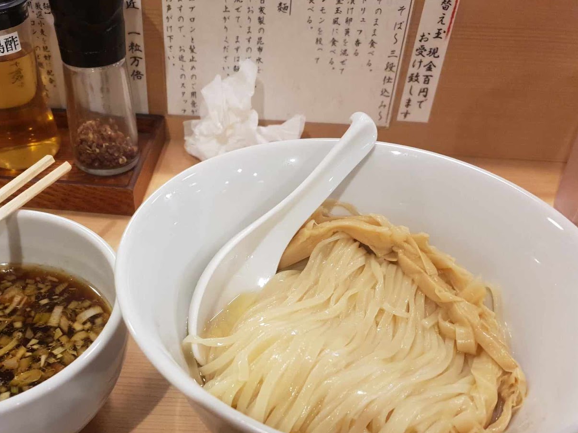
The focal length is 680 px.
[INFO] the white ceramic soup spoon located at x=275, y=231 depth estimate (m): 0.37
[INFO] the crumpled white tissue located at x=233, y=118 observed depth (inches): 20
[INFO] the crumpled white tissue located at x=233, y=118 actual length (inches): 3
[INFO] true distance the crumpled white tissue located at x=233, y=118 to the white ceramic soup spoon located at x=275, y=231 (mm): 159
